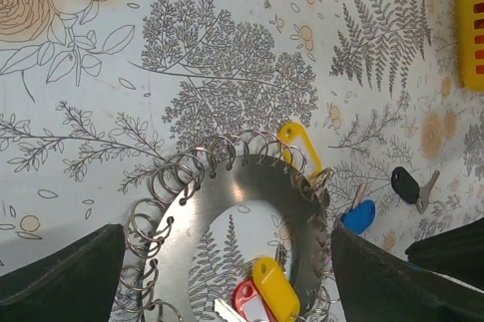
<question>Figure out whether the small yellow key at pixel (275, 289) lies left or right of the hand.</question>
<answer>right</answer>
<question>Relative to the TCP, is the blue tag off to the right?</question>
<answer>yep</answer>
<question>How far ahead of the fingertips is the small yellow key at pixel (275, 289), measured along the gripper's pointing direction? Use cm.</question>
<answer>2.7cm</answer>
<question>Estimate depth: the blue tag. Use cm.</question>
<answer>30.5cm</answer>
